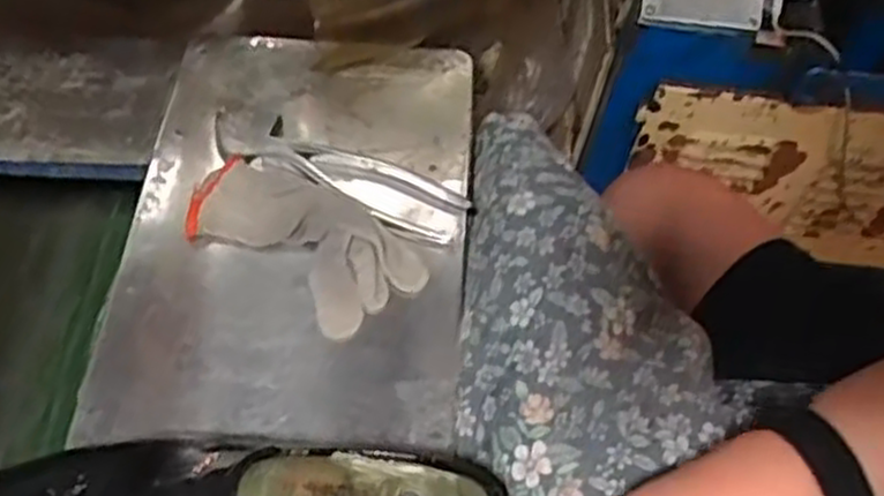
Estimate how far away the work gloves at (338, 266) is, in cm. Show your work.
Opposite edges: (225, 161), (415, 295)
Actual size ~ 15.1 cm
Size in the image = sqrt((415 - 225)**2 + (295 - 161)**2) = 232 px
Focal length ~ 880 px
Depth = focal length * actual size / size in the image = 880 * 15.1 / 232 = 57.3 cm
